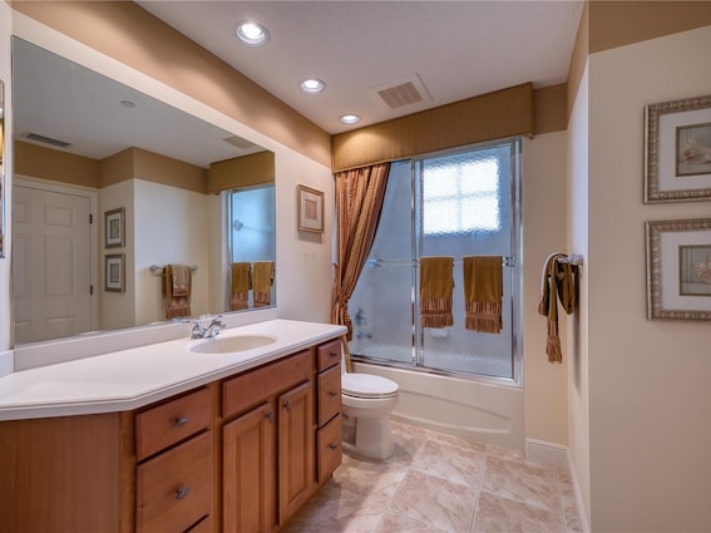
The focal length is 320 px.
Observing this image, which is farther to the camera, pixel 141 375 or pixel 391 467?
pixel 391 467

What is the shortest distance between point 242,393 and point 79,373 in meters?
0.56

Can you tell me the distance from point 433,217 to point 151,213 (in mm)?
1978

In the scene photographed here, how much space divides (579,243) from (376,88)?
1.56 meters

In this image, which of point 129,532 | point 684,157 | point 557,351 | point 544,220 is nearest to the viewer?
point 129,532

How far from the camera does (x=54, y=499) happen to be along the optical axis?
859mm

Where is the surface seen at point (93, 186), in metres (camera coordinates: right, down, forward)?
(-1.13, -0.35, 1.33)

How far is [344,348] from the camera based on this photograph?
106 inches

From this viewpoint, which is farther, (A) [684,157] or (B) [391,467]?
(B) [391,467]

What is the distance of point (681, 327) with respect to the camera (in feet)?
4.33

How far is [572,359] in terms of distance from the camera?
6.27 feet

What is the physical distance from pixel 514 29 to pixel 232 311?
218 centimetres

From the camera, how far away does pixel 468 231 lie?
2538mm

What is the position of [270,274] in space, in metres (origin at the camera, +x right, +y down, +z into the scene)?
(-0.60, 0.05, 2.23)

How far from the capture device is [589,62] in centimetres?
144

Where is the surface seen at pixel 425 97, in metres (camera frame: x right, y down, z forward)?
(0.49, -1.21, 2.34)

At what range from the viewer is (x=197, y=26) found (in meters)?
1.61

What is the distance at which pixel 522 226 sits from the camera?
7.46ft

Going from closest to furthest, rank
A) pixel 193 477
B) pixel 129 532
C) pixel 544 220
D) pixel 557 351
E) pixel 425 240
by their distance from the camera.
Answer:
pixel 129 532 < pixel 193 477 < pixel 557 351 < pixel 544 220 < pixel 425 240

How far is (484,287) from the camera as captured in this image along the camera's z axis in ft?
7.81

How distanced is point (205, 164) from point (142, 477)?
1519 millimetres

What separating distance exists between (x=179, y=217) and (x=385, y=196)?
168 centimetres
